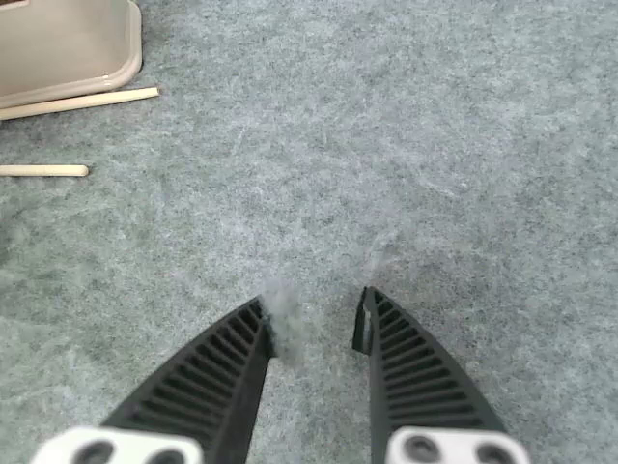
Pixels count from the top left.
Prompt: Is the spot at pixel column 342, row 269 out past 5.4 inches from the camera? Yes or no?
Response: yes

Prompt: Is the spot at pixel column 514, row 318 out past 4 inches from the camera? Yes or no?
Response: yes

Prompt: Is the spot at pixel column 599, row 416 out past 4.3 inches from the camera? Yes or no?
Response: yes

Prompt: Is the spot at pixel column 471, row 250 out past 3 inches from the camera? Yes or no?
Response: yes

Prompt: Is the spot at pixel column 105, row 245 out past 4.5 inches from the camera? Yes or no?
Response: yes

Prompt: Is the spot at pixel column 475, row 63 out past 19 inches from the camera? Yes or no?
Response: no

